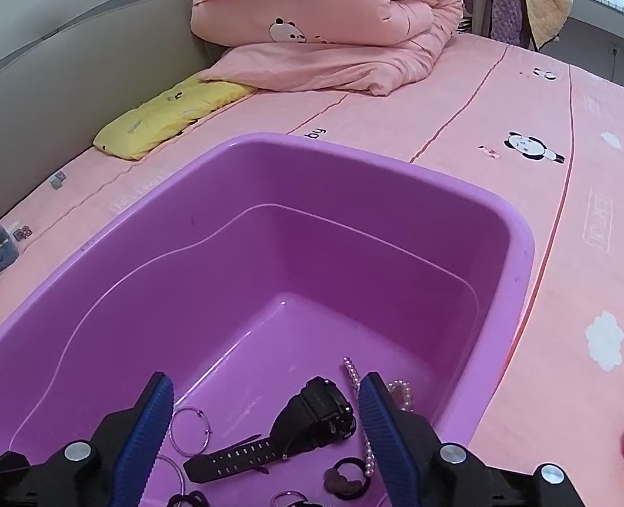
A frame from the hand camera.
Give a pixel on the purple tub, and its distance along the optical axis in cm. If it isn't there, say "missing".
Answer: 520,248, 16.8 cm
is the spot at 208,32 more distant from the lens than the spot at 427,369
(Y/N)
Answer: Y
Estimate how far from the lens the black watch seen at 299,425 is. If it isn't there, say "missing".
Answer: Approx. 24.1 cm
